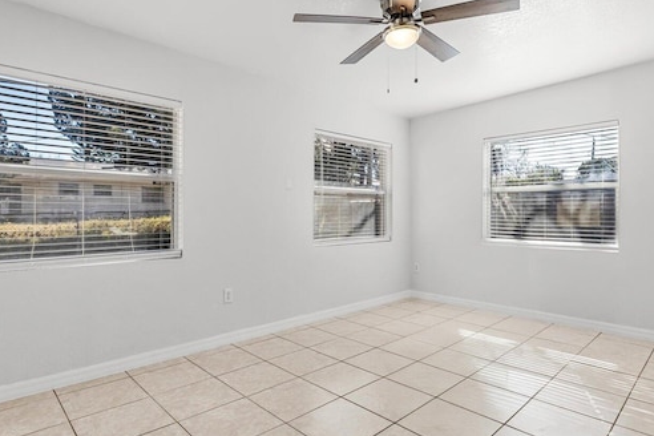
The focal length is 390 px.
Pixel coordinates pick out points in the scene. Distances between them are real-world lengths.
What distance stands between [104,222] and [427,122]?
380 cm

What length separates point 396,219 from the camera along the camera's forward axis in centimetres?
500

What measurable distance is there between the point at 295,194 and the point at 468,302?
2415 mm

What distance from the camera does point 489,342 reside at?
3.37m

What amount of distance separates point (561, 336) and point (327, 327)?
2136mm

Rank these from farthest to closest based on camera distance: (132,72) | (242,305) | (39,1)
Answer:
(242,305), (132,72), (39,1)

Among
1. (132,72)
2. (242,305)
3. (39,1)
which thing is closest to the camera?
(39,1)

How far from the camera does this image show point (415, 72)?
11.5 ft

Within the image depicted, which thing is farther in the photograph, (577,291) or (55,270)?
(577,291)

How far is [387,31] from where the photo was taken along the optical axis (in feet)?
7.16

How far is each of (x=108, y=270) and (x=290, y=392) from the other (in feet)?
5.02

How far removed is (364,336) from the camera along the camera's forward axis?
3582 millimetres

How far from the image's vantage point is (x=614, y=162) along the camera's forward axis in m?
3.59

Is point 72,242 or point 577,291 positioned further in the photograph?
point 577,291

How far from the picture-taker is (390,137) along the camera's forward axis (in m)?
4.93

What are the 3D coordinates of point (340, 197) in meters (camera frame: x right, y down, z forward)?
(0.16, -0.24, 4.49)

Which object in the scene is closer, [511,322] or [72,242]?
[72,242]

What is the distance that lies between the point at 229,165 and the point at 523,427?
280 cm

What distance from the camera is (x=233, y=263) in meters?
3.46

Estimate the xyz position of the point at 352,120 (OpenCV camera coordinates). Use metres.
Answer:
(0.30, -1.12, 4.48)

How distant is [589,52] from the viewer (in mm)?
3099

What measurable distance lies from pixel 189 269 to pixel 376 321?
198cm

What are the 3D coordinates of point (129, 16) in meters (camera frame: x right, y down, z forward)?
(-1.30, -1.33, 2.61)
